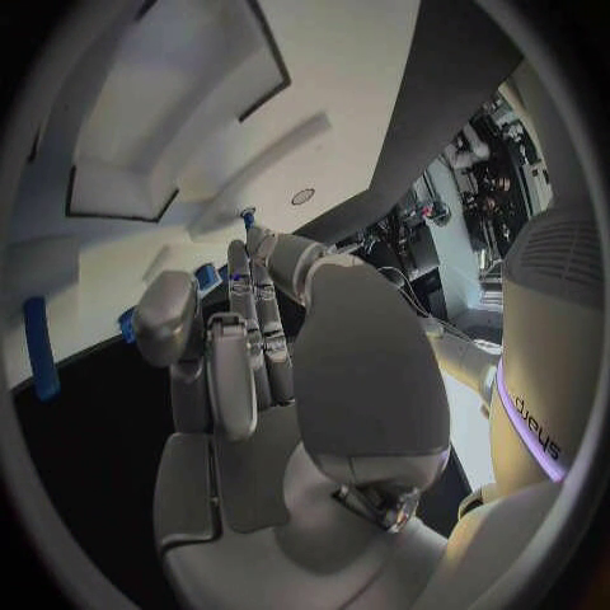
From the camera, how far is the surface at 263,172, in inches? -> 3.4 in
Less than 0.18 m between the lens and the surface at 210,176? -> yes
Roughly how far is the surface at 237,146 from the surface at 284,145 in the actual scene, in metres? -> 0.027 m
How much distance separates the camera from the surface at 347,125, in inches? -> 3.3 in
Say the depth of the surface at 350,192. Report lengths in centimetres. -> 20.0 cm
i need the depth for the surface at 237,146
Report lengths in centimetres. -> 6.5 cm
